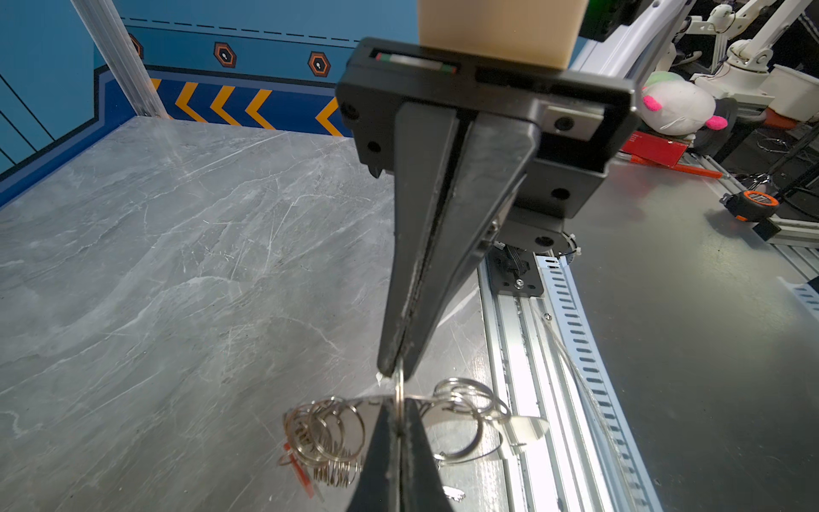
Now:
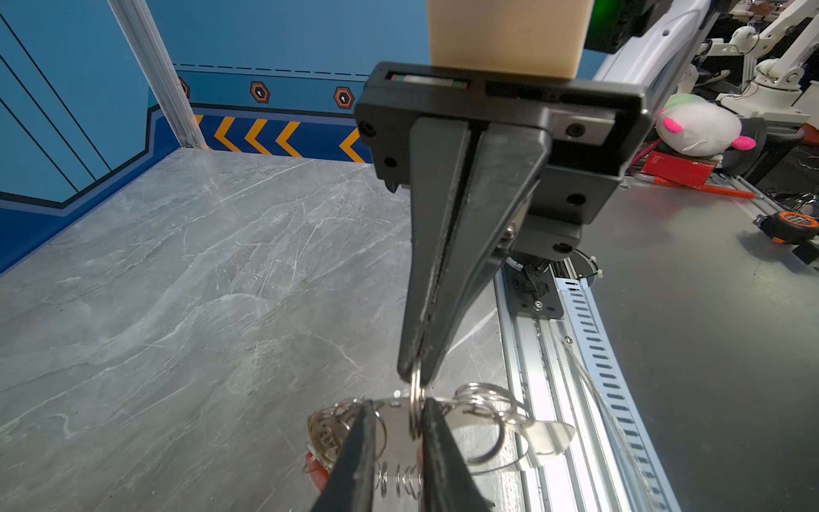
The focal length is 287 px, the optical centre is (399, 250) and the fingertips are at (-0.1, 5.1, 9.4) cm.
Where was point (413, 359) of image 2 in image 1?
[394, 356]
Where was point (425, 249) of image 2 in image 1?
[408, 244]
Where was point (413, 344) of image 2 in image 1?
[394, 340]
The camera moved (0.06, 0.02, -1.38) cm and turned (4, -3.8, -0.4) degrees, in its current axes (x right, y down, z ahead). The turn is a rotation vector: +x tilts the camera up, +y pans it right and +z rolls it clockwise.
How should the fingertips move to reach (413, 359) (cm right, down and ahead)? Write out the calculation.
In image 1: (394, 356)
Lens distortion: small
Without the rotation = (394, 356) rotated by (-4, 3.8, 0.4) degrees = (412, 380)
Shift in y = 380 - 359 = 21 px
Pixels from centre = 380 - 250 = 130 px
Depth = (focal length * move down - pixels from centre * move ahead) / shift = (287 * 0.02 - 130 * (-1.38)) / 21 = (5.74 - (-179.4)) / 21 = 185.14 / 21 = 8.8 cm
Right of the camera: about 0.5 cm
Down from the camera: about 3.1 cm
Offset = (right, down, depth) - fingertips = (0.5, 3.1, 8.8) - (-0.1, 5.1, 9.4) = (0.6, -2.0, -0.6) cm
Would the fingertips close on that exact spot? no
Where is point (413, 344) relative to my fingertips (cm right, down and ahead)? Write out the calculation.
In image 1: (394, 340)
Lens distortion: small
Without the rotation = (394, 340) rotated by (-4, 3.8, 0.4) degrees = (412, 363)
Shift in y = 363 - 344 = 19 px
Pixels from centre = 363 - 250 = 113 px
Depth = (focal length * move down - pixels from centre * move ahead) / shift = (287 * 0.02 - 113 * (-1.38)) / 19 = (5.74 - (-155.94)) / 19 = 161.68 / 19 = 8.5 cm
Right of the camera: about 0.4 cm
Down from the camera: about 2.6 cm
Offset = (right, down, depth) - fingertips = (0.4, 2.6, 8.5) - (-0.1, 5.1, 9.4) = (0.5, -2.5, -0.9) cm
Would the fingertips close on that exact spot? no
